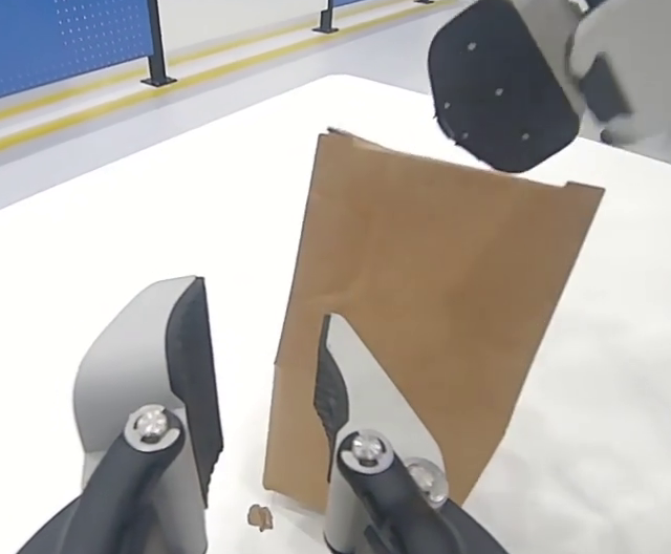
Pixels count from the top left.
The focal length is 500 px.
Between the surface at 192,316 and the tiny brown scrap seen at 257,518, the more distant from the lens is the tiny brown scrap seen at 257,518.
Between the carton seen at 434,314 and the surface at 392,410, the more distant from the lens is the carton seen at 434,314.
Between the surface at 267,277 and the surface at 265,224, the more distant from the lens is the surface at 265,224.
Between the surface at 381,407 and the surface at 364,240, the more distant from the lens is the surface at 364,240.
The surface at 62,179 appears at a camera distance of 1714 millimeters.
